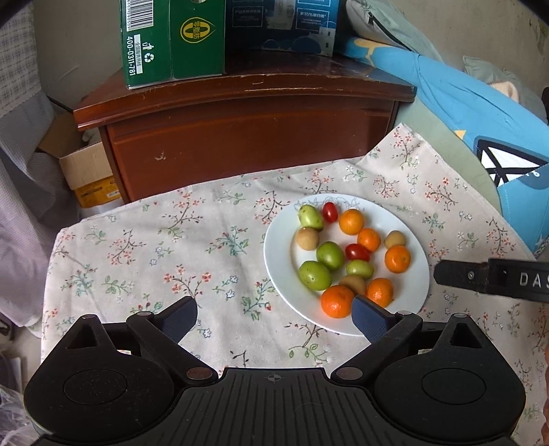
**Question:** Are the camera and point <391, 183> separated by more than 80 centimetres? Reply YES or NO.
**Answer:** NO.

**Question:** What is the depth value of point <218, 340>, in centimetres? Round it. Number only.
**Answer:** 22

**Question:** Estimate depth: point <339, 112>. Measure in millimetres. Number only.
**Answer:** 337

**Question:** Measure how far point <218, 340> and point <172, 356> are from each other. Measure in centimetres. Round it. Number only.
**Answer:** 17

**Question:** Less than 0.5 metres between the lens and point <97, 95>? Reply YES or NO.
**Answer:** YES.

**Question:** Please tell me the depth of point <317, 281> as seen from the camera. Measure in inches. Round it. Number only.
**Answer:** 10

